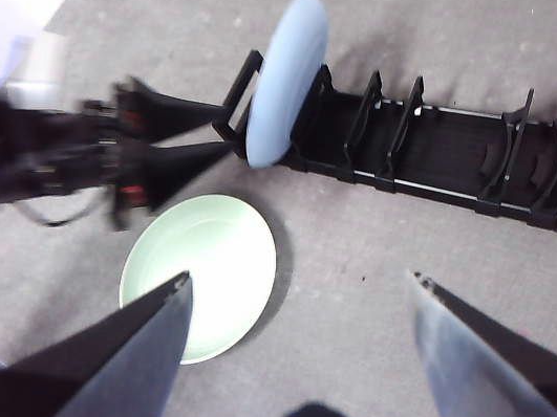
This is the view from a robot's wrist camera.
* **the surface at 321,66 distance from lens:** 547 millimeters
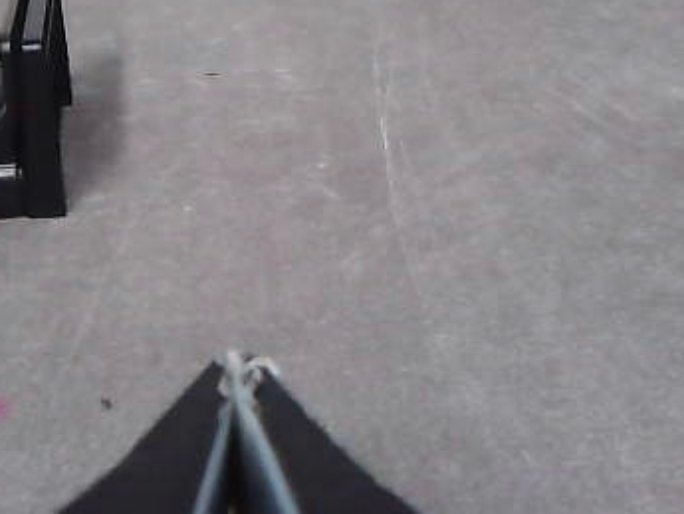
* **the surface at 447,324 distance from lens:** 332 millimeters
